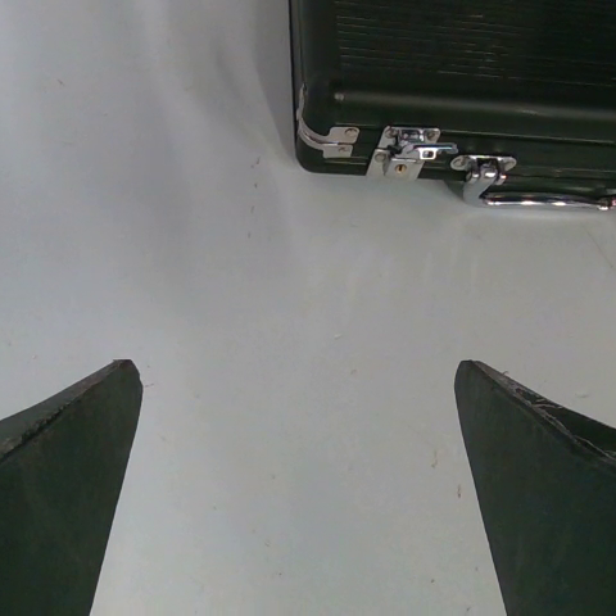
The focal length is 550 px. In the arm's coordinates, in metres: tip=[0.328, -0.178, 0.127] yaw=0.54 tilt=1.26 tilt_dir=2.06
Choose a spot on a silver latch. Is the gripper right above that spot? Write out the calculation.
Silver latch: at (408, 146)
Going straight down, the gripper lands at: (261, 439)
Gap right in the picture ~ 0.068 m
Gap up in the picture ~ 0.138 m
Picture right, in the arm's axes = (cos(yaw), sin(yaw)) = (cos(0.54), sin(0.54)) = (0.858, 0.514)
Picture up, in the arm's axes = (-sin(yaw), cos(yaw)) = (-0.514, 0.858)
Move = gap right * picture right + gap up * picture up = 0.068 * (0.858, 0.514) + 0.138 * (-0.514, 0.858) = (-0.013, 0.153) m
New position = tip + move = (0.328, -0.178) + (-0.013, 0.153) = (0.315, -0.025) m
Distance to move = sqrt((-0.013)**2 + 0.153**2) = 0.154 m
Lined up (within 0.02 m)? 0.154 >= 0.02, so no
